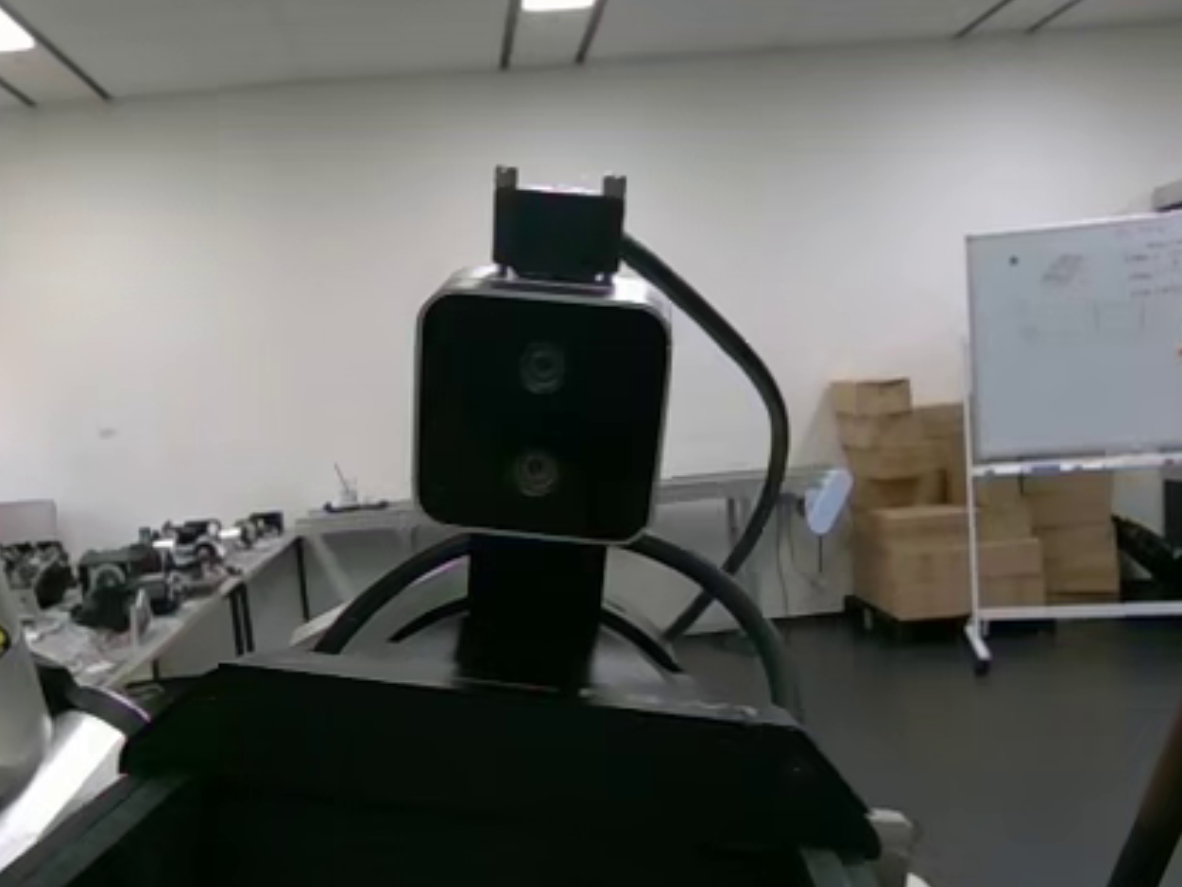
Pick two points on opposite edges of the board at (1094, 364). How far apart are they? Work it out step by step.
Actual size ≈ 83.9 cm
Opposite edges: (1090, 223), (1098, 455)
Apparent size = √((1098 - 1090)² + (455 - 223)²) = 232 px
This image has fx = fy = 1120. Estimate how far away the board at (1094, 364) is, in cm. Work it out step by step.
Distance = focal length · actual size / apparent size = 1120 · 83.9 / 232 = 405.0 cm
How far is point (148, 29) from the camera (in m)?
4.241
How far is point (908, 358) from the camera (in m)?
4.866
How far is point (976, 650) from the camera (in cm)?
407.3
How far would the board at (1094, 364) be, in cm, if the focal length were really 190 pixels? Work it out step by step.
Distance = focal length · actual size / apparent size = 190 · 83.9 / 232 = 68.7 cm
